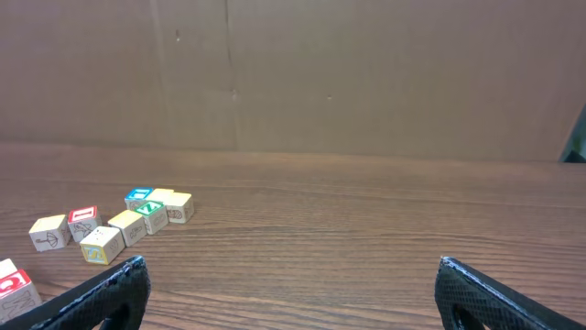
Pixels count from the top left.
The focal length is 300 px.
Q1. Please tell me the depth of the pale lettered cube near (x=103, y=244) as seen from the camera.
A1. The camera is 333mm from the pale lettered cube near (x=103, y=244).

Q2. If the gripper were to line up with the pale lettered cube near (x=103, y=244), would it shift left or right?
A2. Confirmed: left.

